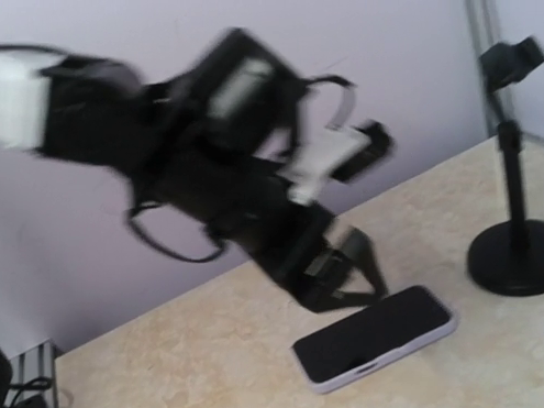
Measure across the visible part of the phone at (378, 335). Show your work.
Physical size ≈ 14.6 cm
Opposite edges: (304, 371), (442, 304)
Apparent size = sqrt((442 - 304)^2 + (371 - 304)^2) = 153 px
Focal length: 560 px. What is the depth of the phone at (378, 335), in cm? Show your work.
Depth = focal length * physical size / apparent size = 560 * 14.6 / 153 = 53.4 cm
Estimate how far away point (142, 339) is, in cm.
67.1
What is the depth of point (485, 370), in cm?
44.3
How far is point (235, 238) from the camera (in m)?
0.406
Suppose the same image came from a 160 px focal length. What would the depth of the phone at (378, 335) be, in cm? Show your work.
Depth = focal length * physical size / apparent size = 160 * 14.6 / 153 = 15.3 cm
